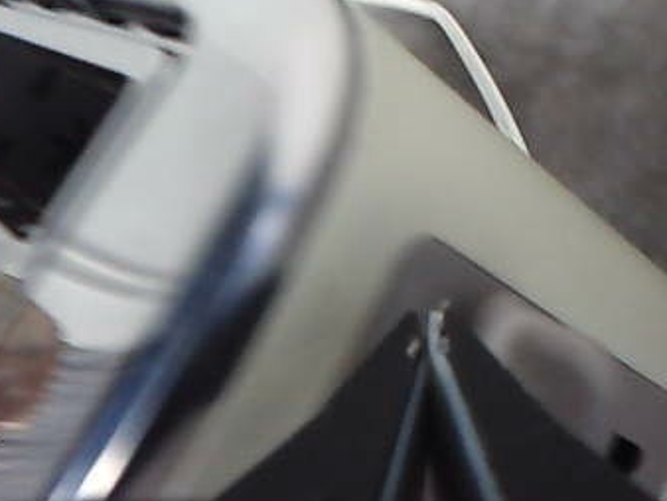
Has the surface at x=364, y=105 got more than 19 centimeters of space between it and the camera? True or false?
false

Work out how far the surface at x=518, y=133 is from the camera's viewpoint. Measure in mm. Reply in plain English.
The surface at x=518, y=133 sits 350 millimeters from the camera.

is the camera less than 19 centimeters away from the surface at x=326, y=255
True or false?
true

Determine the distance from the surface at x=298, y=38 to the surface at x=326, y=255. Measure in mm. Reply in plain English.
The 3D distance between the surface at x=298, y=38 and the surface at x=326, y=255 comes to 37 millimeters.

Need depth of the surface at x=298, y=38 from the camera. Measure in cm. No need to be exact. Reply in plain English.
The distance from the camera to the surface at x=298, y=38 is 15 centimeters.

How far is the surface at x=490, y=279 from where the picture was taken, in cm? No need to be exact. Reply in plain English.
Relative to the camera, the surface at x=490, y=279 sits at a depth of 16 centimeters.

